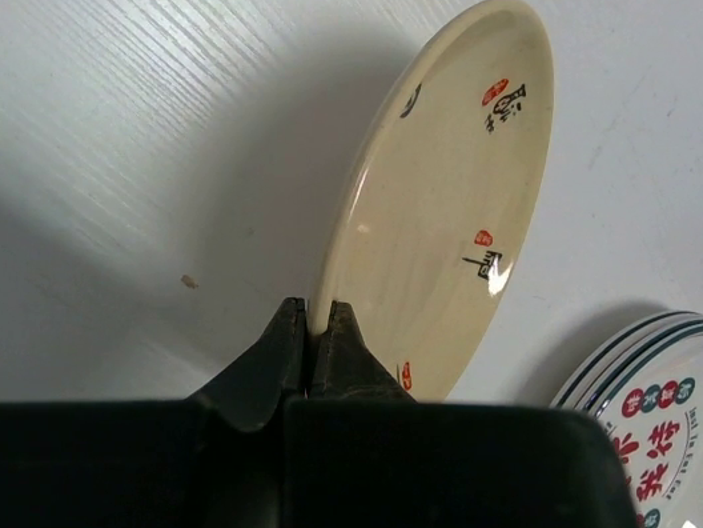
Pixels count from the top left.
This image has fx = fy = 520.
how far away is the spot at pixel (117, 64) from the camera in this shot 16.5 cm
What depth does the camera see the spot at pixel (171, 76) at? 17.3 cm
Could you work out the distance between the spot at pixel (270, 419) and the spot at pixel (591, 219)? 25.8 cm
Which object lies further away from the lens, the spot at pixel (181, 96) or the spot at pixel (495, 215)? the spot at pixel (495, 215)
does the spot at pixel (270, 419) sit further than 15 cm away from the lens no
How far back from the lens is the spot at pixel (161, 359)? 19.6 cm
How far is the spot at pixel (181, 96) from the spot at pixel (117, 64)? 2.2 cm
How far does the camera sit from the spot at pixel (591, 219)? 28.3 cm
